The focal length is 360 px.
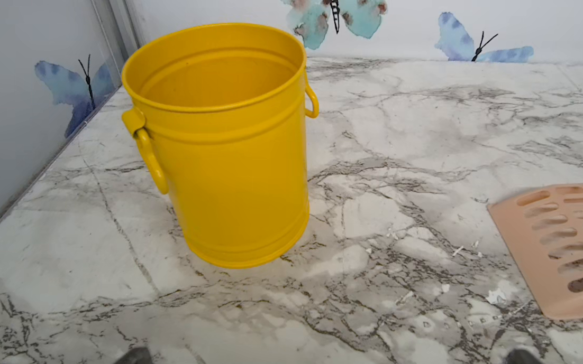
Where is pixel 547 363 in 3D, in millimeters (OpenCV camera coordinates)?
(140, 92, 186)

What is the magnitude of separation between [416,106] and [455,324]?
0.219 metres

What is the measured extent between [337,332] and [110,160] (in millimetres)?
235

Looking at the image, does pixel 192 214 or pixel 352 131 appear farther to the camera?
pixel 352 131

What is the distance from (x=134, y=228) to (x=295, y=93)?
0.524 ft

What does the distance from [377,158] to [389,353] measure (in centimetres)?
15.5

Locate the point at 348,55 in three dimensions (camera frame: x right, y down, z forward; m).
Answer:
(0.081, -0.164, 0.476)

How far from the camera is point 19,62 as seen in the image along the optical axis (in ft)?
1.198

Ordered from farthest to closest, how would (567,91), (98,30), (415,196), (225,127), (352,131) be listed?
(98,30), (567,91), (352,131), (415,196), (225,127)

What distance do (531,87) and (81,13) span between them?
0.524 metres

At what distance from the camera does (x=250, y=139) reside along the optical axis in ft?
0.580

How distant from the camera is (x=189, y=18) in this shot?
47.1 centimetres

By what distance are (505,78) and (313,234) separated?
308mm

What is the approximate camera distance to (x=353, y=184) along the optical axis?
0.942 feet

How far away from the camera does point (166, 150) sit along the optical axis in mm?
180

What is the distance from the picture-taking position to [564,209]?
8.90 inches

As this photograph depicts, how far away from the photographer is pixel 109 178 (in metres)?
0.304

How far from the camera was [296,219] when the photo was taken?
0.787 feet

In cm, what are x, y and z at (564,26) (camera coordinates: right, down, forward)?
(35.5, -19.0, 41.9)

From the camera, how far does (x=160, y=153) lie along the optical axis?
185 mm

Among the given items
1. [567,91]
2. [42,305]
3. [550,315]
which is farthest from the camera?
[567,91]

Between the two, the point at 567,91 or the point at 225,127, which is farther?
the point at 567,91
